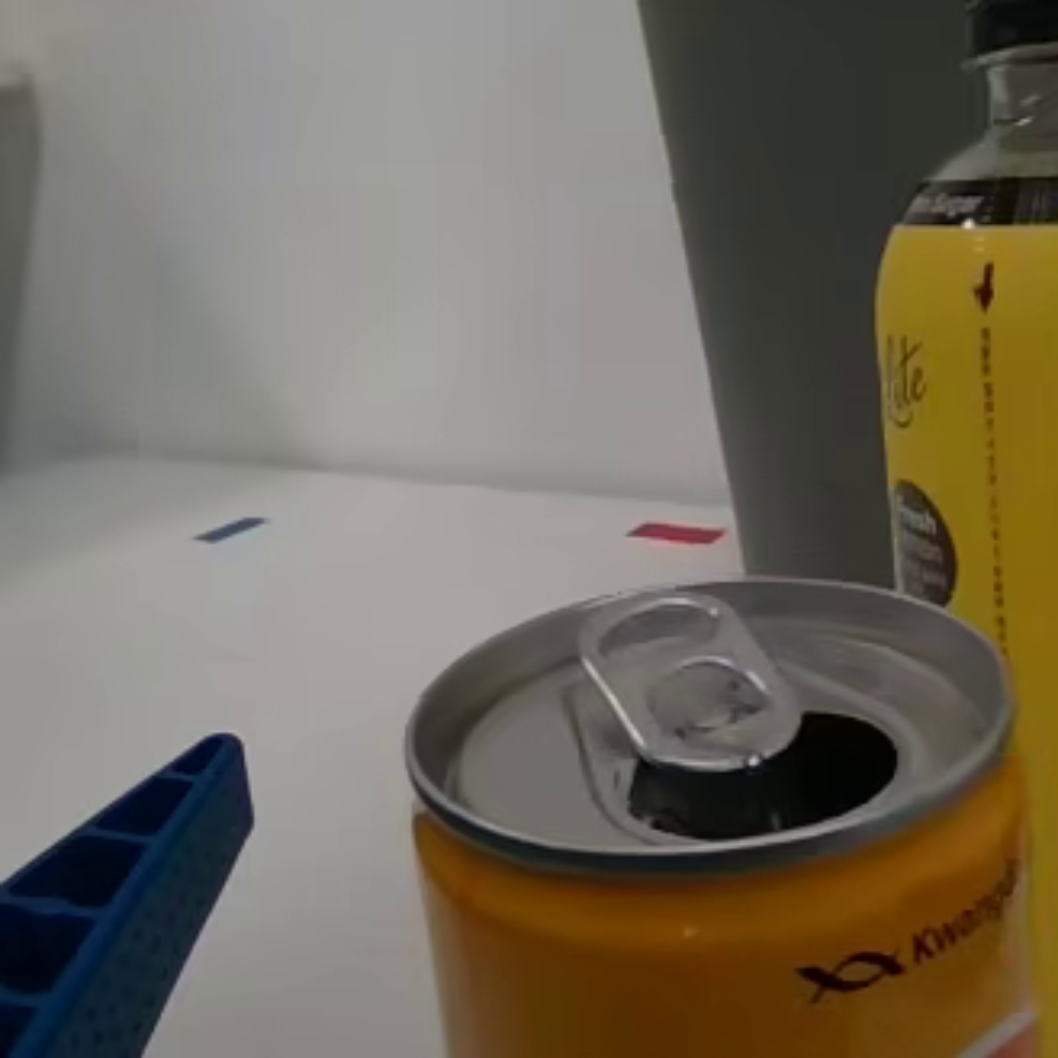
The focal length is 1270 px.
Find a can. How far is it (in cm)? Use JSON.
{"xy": [734, 1037], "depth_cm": 8.6}
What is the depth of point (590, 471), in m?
0.659
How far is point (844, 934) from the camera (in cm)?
8.6
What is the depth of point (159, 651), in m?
0.499
